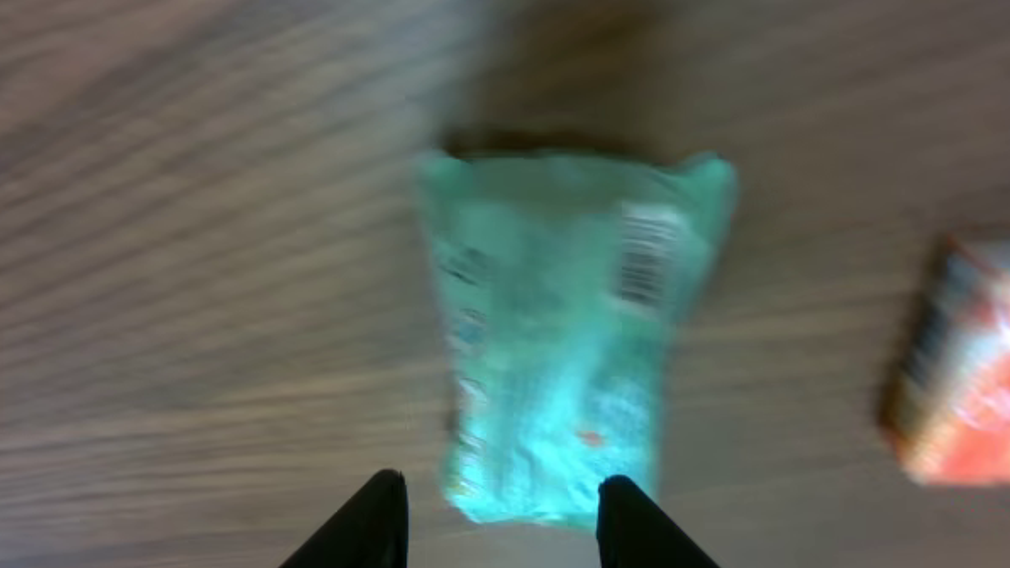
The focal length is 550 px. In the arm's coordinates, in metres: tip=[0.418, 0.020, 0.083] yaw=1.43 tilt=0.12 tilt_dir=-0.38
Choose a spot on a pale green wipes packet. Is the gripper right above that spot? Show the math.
Pale green wipes packet: pixel (575, 234)
Spot straight below the gripper: (516, 314)
Gap right in the picture ~ 0.015 m
Gap up in the picture ~ 0.020 m
Picture right, in the arm's axes = (cos(yaw), sin(yaw)) = (cos(1.43), sin(1.43)) = (0.140, 0.990)
Picture up, in the arm's axes = (-sin(yaw), cos(yaw)) = (-0.990, 0.140)
Move = gap right * picture right + gap up * picture up = 0.015 * (0.140, 0.990) + 0.020 * (-0.990, 0.140) = (-0.018, 0.018) m
New position = tip + move = (0.418, 0.020) + (-0.018, 0.018) = (0.400, 0.038) m
Length of the move = sqrt((-0.018)**2 + 0.018**2) = 0.025 m
Lined up (within 0.02 m)? 0.025 >= 0.02, so no
